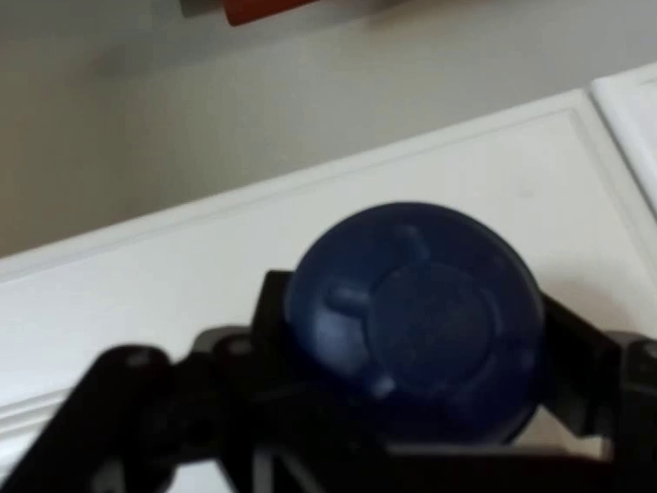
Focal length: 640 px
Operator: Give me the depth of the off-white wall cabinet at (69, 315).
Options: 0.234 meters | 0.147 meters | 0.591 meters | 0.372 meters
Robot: 0.234 meters
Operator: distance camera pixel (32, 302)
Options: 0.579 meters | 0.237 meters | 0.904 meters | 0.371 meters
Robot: 0.237 meters
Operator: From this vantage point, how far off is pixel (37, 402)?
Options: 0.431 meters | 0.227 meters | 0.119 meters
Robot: 0.227 meters
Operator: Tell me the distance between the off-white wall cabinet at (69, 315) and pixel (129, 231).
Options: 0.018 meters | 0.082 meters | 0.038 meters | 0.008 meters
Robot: 0.038 meters
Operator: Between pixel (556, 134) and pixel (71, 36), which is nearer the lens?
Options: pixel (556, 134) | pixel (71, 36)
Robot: pixel (556, 134)
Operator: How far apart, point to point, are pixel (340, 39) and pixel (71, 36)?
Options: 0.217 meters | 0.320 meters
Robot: 0.320 meters
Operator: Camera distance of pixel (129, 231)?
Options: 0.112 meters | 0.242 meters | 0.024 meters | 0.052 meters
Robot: 0.242 meters
